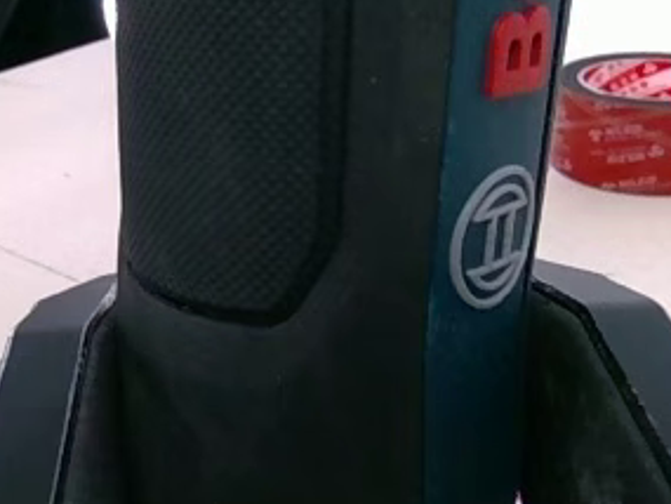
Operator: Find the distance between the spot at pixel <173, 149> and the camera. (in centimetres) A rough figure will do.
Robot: Maybe 7 centimetres.
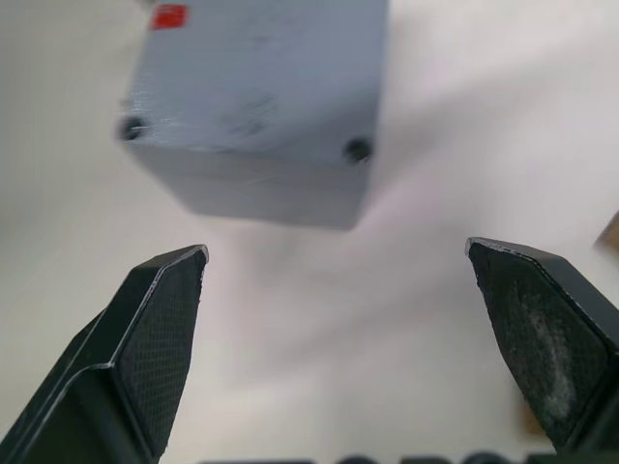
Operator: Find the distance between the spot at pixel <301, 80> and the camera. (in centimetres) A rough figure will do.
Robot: Maybe 11 centimetres.
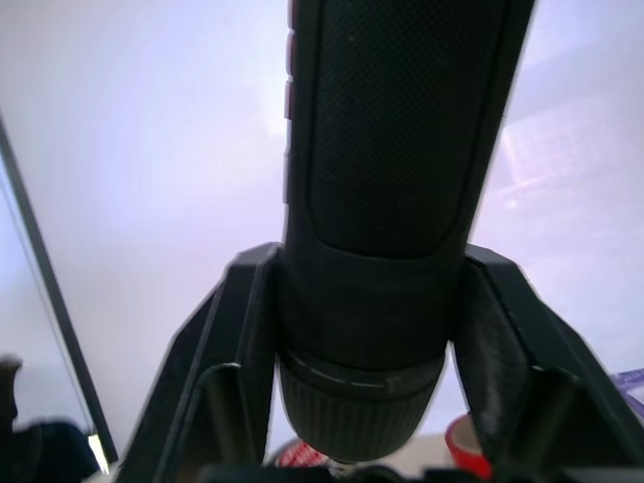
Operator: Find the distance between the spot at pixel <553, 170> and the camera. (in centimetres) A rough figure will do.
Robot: Maybe 53 centimetres.
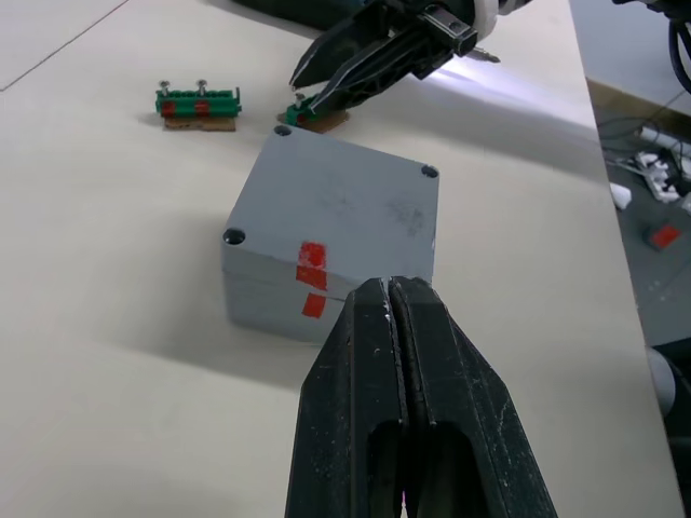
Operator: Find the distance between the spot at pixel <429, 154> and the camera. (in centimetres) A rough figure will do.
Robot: Maybe 28 centimetres.
